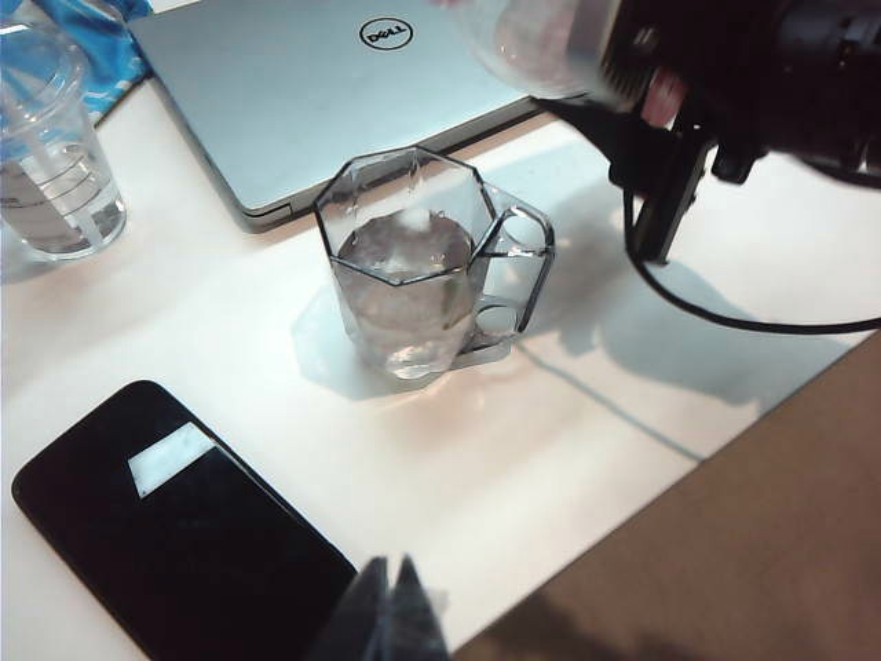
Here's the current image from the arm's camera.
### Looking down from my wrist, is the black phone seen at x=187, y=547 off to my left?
yep

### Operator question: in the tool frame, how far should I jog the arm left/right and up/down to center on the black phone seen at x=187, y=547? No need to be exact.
11 centimetres left and 14 centimetres down

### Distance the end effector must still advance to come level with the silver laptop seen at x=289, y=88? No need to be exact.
around 40 centimetres

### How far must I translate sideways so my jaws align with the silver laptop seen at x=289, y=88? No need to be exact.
11 centimetres left

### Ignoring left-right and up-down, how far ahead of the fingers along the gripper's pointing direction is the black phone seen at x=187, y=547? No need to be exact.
around 13 centimetres

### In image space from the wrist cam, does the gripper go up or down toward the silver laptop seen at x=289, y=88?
up

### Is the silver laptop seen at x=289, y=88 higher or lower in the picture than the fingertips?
higher

